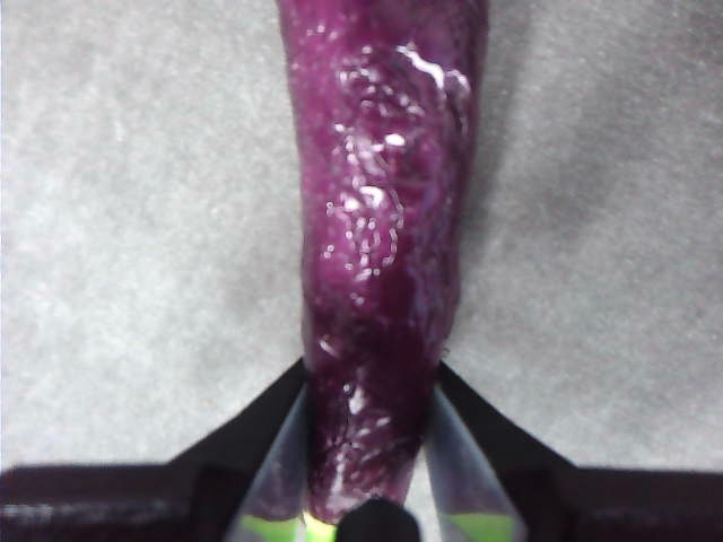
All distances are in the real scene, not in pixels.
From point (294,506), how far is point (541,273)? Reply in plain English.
Point (541,273) lies at a distance from point (294,506) of about 8.1 centimetres.
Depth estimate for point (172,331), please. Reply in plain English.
Point (172,331) lies at roughly 14.1 centimetres from the camera.
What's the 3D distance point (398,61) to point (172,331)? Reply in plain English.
Point (398,61) and point (172,331) sit about 9.7 centimetres from each other.
